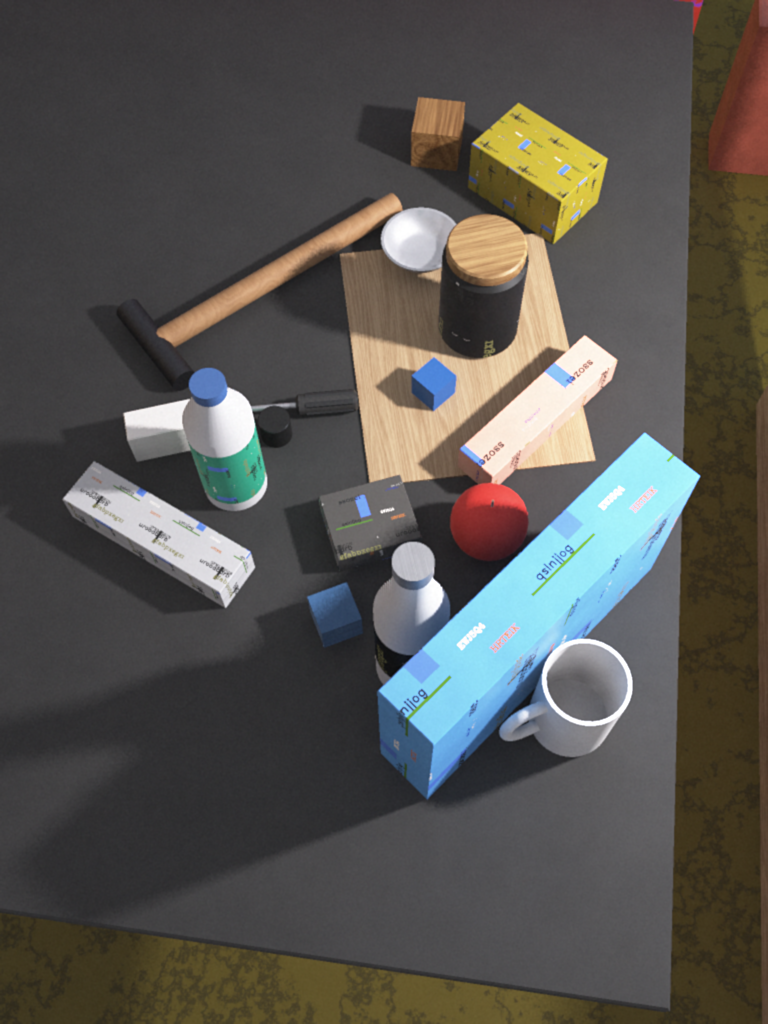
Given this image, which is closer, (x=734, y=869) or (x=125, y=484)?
(x=125, y=484)

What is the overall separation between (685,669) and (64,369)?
4.031ft

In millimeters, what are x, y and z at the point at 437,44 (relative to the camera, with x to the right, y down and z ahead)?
(64, -559, 1318)

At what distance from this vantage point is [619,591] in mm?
957

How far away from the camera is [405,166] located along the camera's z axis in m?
1.235

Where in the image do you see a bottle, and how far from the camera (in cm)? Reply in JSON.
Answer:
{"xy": [224, 442], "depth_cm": 93.6}

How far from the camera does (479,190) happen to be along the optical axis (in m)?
1.208

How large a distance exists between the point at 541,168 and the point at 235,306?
348 mm

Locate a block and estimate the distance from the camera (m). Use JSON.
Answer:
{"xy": [433, 384], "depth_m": 1.069}

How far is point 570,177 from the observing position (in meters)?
1.137

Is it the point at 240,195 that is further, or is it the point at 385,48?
the point at 385,48

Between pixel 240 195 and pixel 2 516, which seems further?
pixel 240 195

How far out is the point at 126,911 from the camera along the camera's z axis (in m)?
0.892

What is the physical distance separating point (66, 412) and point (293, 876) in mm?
506

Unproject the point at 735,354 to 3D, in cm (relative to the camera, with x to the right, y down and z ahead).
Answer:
(69.9, -31.3, 218.9)

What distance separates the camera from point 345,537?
3.299 feet

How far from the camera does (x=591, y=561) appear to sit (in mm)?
821

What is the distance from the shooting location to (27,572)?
3.358 ft

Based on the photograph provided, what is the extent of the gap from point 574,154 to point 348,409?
36.6 centimetres
